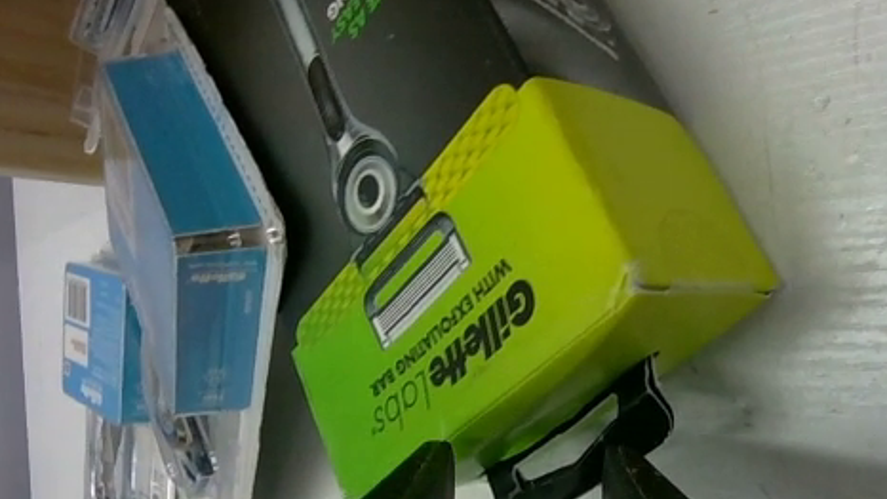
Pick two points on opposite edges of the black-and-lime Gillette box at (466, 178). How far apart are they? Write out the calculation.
Real size ~ 9.5 cm
Opposite edges: (290, 240), (664, 110)
Size in the image = sqrt((664 - 290)**2 + (240 - 110)**2) = 396 px
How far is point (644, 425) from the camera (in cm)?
15.3
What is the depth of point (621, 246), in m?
0.124
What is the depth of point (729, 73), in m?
0.165
